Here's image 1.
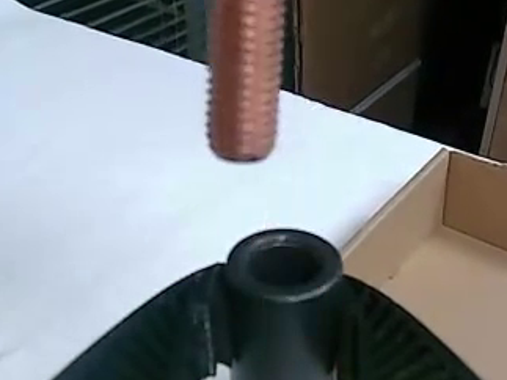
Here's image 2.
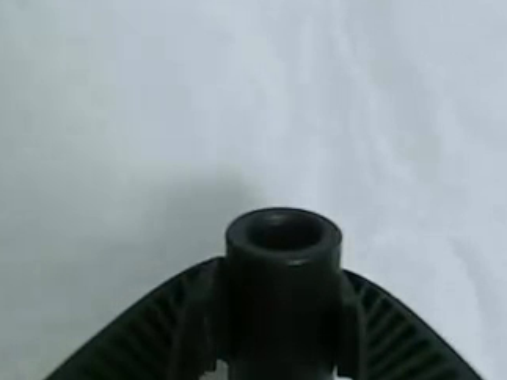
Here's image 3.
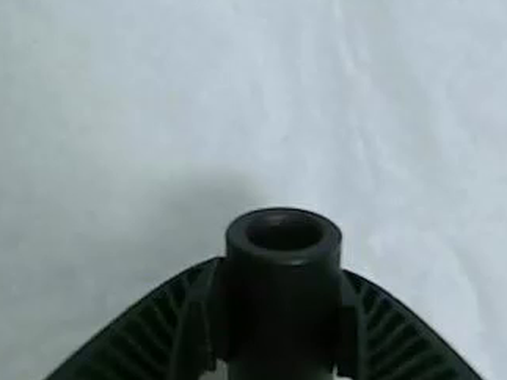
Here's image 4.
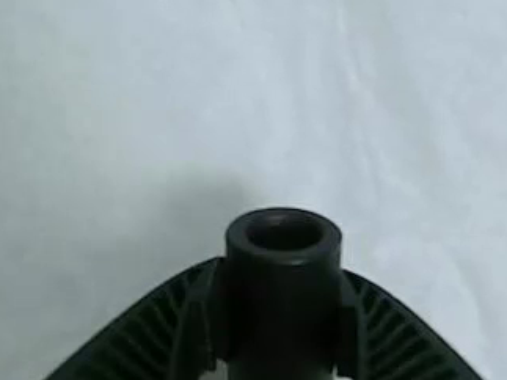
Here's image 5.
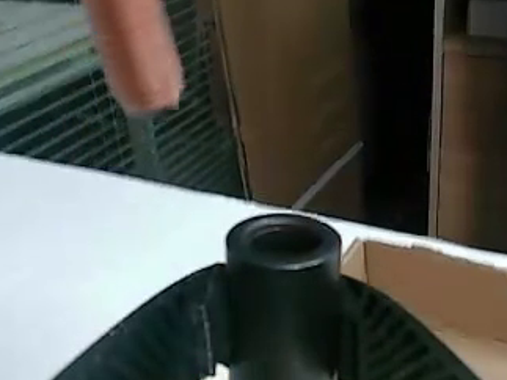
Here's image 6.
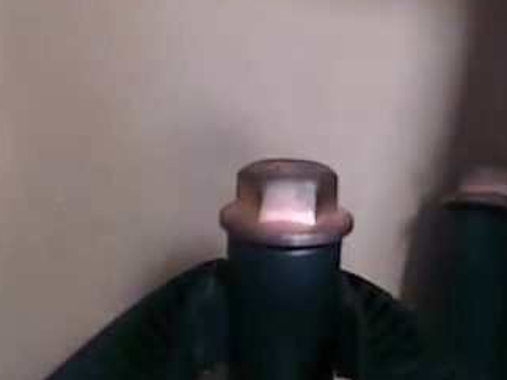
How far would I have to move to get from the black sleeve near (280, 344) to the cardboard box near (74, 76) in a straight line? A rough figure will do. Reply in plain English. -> The actual distance between the black sleeve near (280, 344) and the cardboard box near (74, 76) is close to 9 centimeters.
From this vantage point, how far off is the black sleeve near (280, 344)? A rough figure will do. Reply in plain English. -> As far as I can tell, the black sleeve near (280, 344) is 12 centimeters from the camera.
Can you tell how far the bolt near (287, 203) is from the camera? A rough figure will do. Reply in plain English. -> In camera coordinates, the bolt near (287, 203) has a depth of 12 centimeters.
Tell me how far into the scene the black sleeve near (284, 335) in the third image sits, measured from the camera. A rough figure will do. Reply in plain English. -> The black sleeve near (284, 335) in the third image lies at roughly 12 centimeters from the camera.
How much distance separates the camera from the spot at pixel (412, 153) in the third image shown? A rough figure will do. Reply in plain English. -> The distance from the camera to the spot at pixel (412, 153) in the third image shown is 14 centimeters.
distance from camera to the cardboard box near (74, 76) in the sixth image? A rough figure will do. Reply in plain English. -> The cardboard box near (74, 76) in the sixth image sits 18 centimeters from the camera.
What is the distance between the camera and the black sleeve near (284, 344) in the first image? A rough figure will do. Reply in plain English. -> The camera is separated from the black sleeve near (284, 344) in the first image by 12 centimeters.
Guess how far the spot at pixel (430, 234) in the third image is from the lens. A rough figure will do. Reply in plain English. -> The scene depth at the spot at pixel (430, 234) in the third image is 14 centimeters.
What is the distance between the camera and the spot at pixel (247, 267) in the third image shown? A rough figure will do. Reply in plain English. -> The camera sees the spot at pixel (247, 267) in the third image shown at a depth of 12 centimeters.
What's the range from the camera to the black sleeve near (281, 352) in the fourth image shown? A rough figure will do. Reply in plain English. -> From the lens, the black sleeve near (281, 352) in the fourth image shown is about 13 centimeters away.
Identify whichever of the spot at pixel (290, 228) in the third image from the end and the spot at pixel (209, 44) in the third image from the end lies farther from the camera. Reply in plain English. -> Between the spot at pixel (290, 228) in the third image from the end and the spot at pixel (209, 44) in the third image from the end, the greater distance from the camera belongs to the spot at pixel (209, 44) in the third image from the end.
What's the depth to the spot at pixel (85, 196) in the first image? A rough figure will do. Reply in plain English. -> The spot at pixel (85, 196) in the first image is at a depth of 43 centimeters.
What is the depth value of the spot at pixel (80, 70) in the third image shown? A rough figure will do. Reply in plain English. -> The depth of the spot at pixel (80, 70) in the third image shown is 15 centimeters.
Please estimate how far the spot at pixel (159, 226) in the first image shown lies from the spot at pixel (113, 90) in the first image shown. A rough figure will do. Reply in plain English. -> In the real scene, the spot at pixel (159, 226) in the first image shown and the spot at pixel (113, 90) in the first image shown are separated by 17 centimeters, point to point.
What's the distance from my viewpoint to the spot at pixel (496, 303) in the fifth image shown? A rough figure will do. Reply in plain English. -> The depth of the spot at pixel (496, 303) in the fifth image shown is 39 centimeters.
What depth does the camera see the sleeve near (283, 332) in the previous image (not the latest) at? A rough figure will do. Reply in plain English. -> The picture puts the sleeve near (283, 332) in the previous image (not the latest) at a depth of 13 centimeters.
